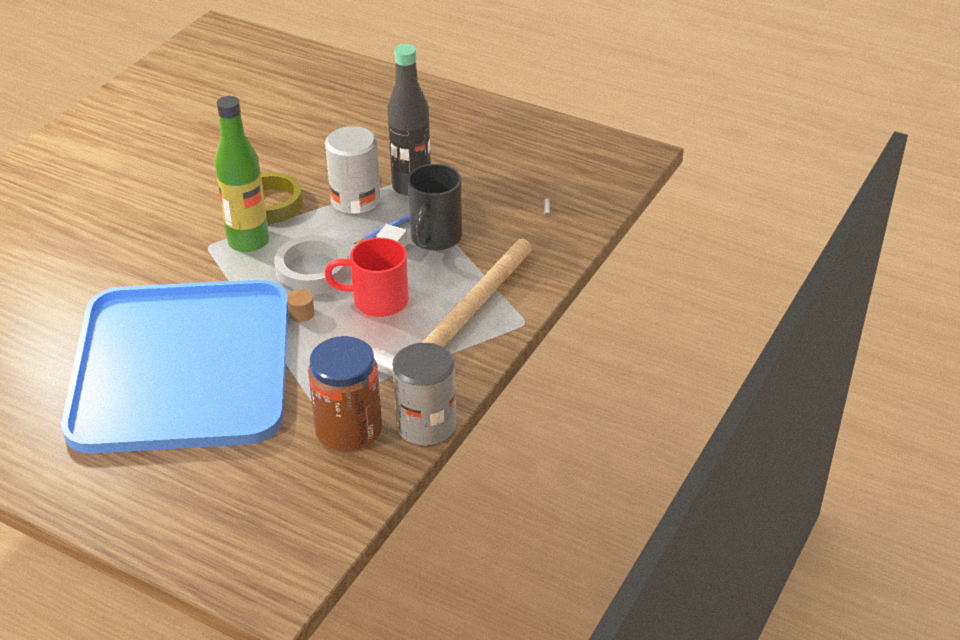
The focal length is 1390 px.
Can you tell how much farther the camera is from the spot at 889,588 than from the spot at 443,222?
0.44 m.
please estimate depth for the bottle seen at 239,182
1.89 m.
Check if the spot at 941,326 is closer to camera than the spot at 76,230. Return a boolean.
False
Say the depth of the spot at 107,322.
1.86 m.
What's the depth to the can seen at 424,393?
1.62 m.
Out of the spot at 410,30 and the spot at 96,327, which one is the farther away?
The spot at 410,30.
